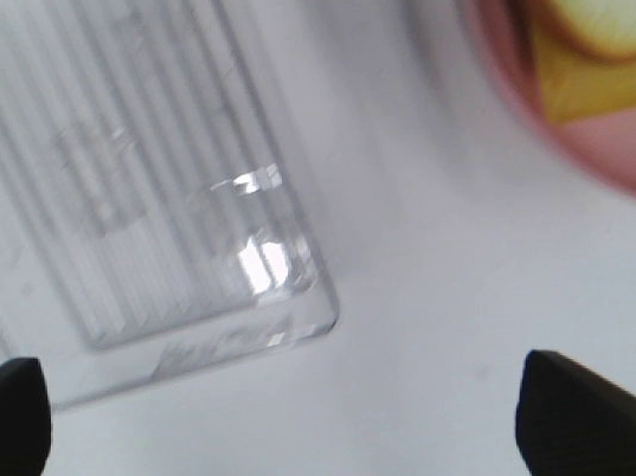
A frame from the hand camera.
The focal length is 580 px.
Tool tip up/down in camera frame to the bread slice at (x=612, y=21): up
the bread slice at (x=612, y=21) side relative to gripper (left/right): right
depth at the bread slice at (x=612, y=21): 22.1 cm
